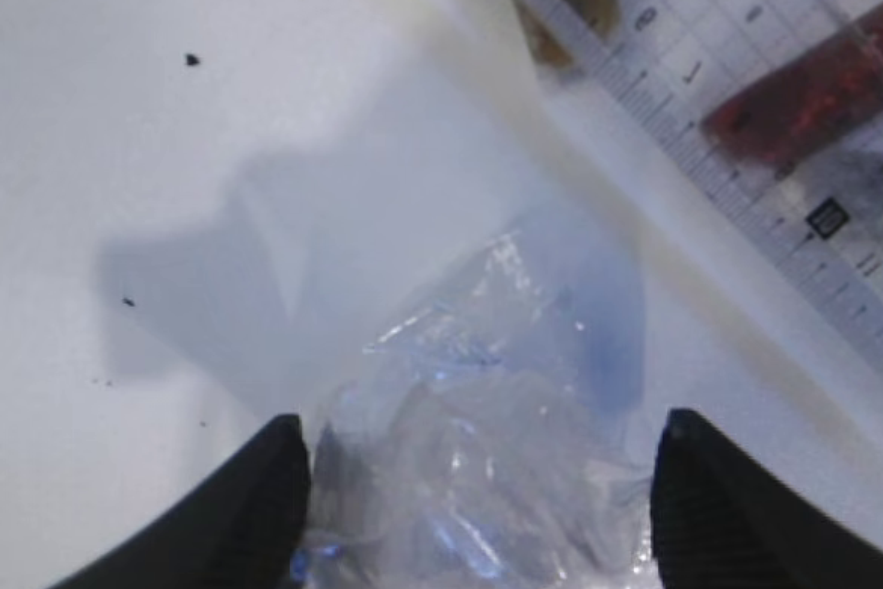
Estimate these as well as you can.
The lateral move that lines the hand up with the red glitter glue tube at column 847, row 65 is 5 cm to the right.
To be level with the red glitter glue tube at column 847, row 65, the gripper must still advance 1 cm.
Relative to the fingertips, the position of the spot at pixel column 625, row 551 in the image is lower.
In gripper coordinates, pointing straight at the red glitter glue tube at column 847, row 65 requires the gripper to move up.
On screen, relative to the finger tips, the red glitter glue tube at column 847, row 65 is higher.
